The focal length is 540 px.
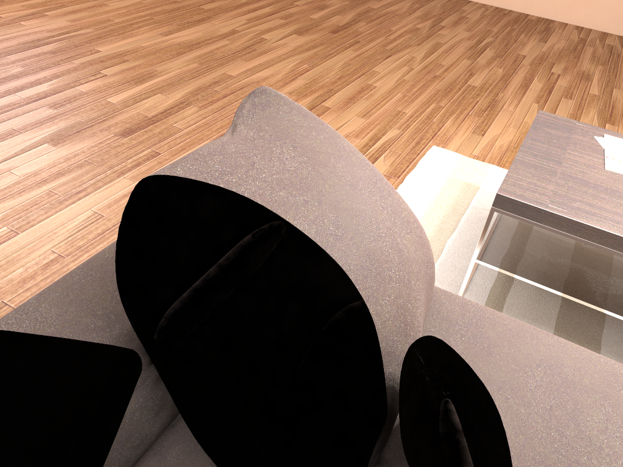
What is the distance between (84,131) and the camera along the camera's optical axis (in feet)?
9.62

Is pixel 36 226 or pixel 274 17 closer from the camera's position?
pixel 36 226

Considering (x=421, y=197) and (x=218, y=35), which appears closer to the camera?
(x=421, y=197)

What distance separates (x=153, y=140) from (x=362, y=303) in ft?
6.65

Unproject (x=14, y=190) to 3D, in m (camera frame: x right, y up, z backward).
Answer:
(-1.34, 0.20, -2.44)

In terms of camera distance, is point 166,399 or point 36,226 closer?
point 166,399

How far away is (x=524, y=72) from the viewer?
14.9 ft

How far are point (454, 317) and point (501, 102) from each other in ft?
10.1

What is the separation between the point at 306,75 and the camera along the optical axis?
3.95 metres

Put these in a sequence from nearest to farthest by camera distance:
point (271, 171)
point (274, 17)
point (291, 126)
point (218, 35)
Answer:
point (271, 171)
point (291, 126)
point (218, 35)
point (274, 17)

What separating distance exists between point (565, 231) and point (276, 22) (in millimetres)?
3846

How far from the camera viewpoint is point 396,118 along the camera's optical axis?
3.52 meters

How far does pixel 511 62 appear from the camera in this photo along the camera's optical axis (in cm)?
471

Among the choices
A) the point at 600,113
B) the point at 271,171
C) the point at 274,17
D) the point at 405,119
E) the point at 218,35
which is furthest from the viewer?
the point at 274,17

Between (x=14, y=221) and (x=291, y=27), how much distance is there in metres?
3.31

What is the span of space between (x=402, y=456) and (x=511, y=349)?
42 cm

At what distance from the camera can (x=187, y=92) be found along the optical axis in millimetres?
3474

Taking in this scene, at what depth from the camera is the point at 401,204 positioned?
116 cm

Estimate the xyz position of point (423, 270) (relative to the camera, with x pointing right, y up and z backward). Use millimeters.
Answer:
(231, -77, -1111)

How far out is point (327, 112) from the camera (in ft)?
11.4

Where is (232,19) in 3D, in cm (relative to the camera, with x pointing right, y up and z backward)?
(-70, 192, -482)

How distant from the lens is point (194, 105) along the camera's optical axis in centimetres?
334

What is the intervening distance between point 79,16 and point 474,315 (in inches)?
171
